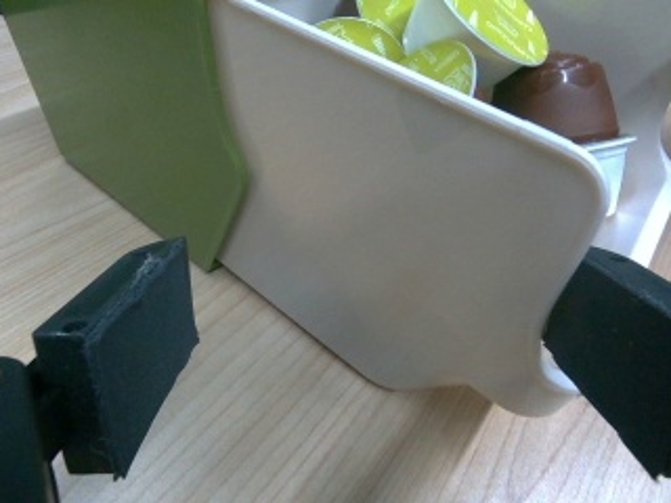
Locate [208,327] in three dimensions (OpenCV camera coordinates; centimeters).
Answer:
(-5.0, 3.0, 17.7)

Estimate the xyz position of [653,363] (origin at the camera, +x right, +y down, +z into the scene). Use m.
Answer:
(0.045, 0.016, 0.065)

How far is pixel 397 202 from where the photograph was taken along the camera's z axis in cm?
9.8

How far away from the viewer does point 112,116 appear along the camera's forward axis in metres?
0.172

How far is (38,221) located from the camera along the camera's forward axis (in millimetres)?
208

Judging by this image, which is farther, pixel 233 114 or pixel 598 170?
pixel 233 114

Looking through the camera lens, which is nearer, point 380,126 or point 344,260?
point 380,126

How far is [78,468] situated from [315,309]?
102 mm

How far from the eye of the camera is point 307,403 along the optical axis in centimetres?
15.9

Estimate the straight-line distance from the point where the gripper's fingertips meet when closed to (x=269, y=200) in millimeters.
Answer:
46

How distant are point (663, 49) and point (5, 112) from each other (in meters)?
0.340

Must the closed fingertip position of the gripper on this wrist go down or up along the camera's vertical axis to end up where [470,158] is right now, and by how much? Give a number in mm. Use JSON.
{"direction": "up", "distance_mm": 24}

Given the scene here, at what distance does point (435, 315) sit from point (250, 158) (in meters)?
0.071

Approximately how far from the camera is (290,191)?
0.407 feet

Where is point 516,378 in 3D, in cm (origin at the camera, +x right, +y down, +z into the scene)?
(4.1, 2.9, 10.4)

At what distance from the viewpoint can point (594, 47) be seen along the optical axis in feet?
0.628

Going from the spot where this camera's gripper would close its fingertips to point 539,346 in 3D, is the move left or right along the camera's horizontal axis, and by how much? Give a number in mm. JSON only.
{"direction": "right", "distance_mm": 35}

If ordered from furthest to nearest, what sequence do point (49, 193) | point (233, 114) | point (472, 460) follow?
point (49, 193)
point (472, 460)
point (233, 114)

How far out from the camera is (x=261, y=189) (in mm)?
141

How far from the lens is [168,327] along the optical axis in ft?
0.279

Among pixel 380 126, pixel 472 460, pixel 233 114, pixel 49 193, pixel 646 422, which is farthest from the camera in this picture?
pixel 49 193

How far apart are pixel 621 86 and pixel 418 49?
10.3 centimetres

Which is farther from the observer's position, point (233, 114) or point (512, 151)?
point (233, 114)

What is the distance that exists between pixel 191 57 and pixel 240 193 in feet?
0.138

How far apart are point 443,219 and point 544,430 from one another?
109 mm

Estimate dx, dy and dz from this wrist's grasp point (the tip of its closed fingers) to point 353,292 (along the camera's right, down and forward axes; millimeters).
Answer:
(-2, 5, 22)

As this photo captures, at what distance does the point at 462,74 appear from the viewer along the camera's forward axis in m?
0.143
